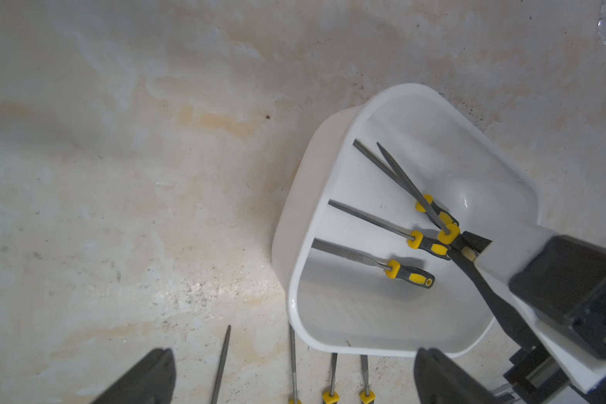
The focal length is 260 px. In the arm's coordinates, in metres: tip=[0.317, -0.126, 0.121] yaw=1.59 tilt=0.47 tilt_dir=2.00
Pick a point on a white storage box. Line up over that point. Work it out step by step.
White storage box: pixel (359, 312)
Spot straight below the gripper: (221, 240)
Offset right in the picture: about 0.112 m
Offset up in the picture: about -0.074 m
Picture right, in the arm's axes = (cos(yaw), sin(yaw)) = (cos(1.59), sin(1.59)) = (-0.019, 1.000)
Picture up, in the arm's axes = (-sin(yaw), cos(yaw)) = (-1.000, -0.019)
Move = offset right * picture right + offset up * picture up = 0.112 * (-0.019, 1.000) + (-0.074) * (-1.000, -0.019) = (0.072, 0.113) m
Goal = tip + move = (0.317, -0.126) + (0.072, 0.113) = (0.389, -0.013) m
Length of the move = sqrt(0.072^2 + 0.113^2) = 0.134 m
Lined up before the move (within 0.02 m)? 0.134 >= 0.02, so no
